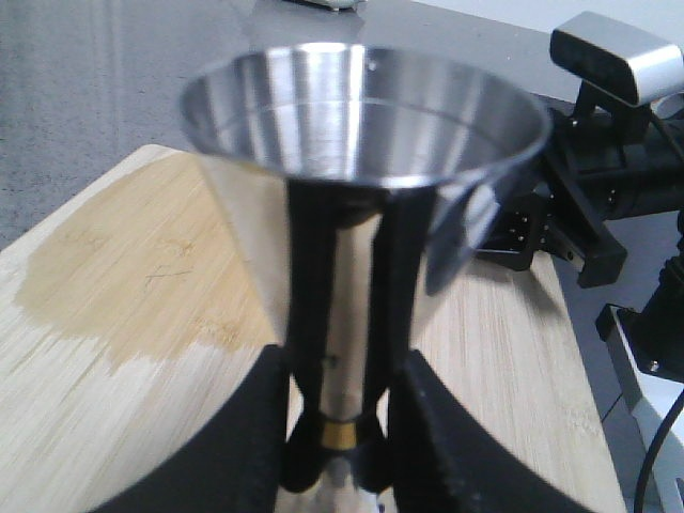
how far away is the steel jigger at <358, 214> from the camera in this shot
Report lengths in millimetres.
=> Its depth is about 62 millimeters.
Which sits further from the lens, the point at <384, 316> or the point at <445, 327>?
=> The farther one is the point at <445, 327>.
As seen in the photo, which lies farther from the camera: the point at <222, 81> or the point at <417, 196>?
=> I think the point at <222, 81>.
What distance separates the point at <432, 201> from the camera (millimetres)?
=> Its depth is about 64 millimeters.
Measure the straight-line distance from the point at <417, 196> to the steel jigger at <358, 214>. Report lengths in millimetres.
=> roughly 7 millimeters
Is the point at <280, 307> less than 130 millimeters out from the lens?
=> yes
I want to know how far the point at <372, 340> is from the camera. Report lengths in millimetres.
=> 81 millimeters, roughly.
